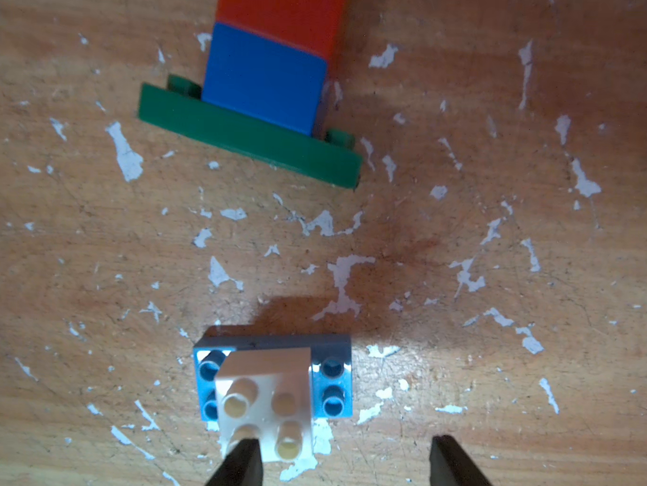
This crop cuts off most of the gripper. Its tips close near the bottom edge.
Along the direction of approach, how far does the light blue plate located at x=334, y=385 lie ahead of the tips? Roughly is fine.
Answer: around 3 centimetres
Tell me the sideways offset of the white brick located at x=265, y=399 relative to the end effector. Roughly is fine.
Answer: left by 3 centimetres
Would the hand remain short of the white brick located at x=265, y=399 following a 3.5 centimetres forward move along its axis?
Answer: no
